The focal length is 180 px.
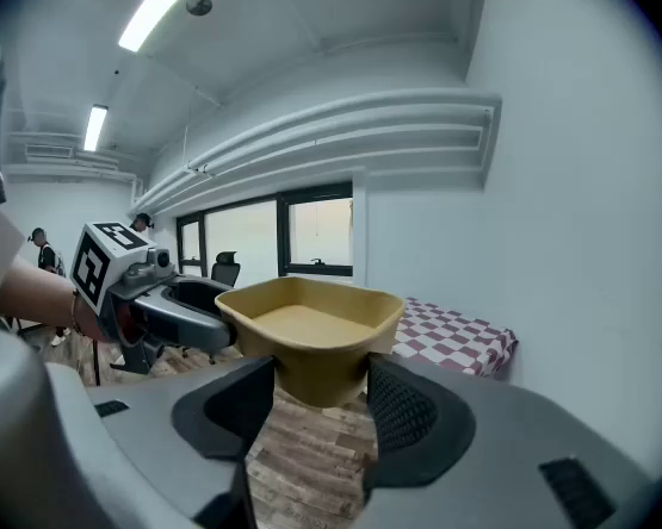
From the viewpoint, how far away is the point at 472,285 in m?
1.232

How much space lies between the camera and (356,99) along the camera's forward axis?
871 mm

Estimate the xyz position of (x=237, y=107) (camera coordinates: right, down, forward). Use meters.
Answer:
(-1.084, -1.871, 1.589)

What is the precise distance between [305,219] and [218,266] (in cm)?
118.4

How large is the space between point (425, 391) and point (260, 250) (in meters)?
2.327

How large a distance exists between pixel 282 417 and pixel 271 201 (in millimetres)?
2149

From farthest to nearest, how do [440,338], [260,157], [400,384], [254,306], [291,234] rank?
[291,234] → [260,157] → [440,338] → [254,306] → [400,384]

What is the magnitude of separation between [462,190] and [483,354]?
3.949 feet

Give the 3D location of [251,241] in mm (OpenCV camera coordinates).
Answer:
(-1041, -306, 2226)

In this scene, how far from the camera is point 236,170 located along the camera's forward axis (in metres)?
1.732

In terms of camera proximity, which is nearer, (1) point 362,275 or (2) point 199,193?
(1) point 362,275

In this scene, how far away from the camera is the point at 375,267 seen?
1.497 meters

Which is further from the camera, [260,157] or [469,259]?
[260,157]

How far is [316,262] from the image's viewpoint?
77.76 inches

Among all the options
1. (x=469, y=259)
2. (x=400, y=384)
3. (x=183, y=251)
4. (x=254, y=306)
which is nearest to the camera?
(x=400, y=384)

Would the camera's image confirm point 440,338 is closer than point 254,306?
No

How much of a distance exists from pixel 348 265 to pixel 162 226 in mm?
3419

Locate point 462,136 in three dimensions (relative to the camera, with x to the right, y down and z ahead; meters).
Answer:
(1.052, -1.016, 1.086)

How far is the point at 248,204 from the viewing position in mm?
2183

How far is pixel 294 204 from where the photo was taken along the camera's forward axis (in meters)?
1.979

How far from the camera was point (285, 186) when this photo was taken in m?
1.778

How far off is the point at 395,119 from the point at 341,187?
32.39 inches

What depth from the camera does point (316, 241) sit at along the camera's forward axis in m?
1.942
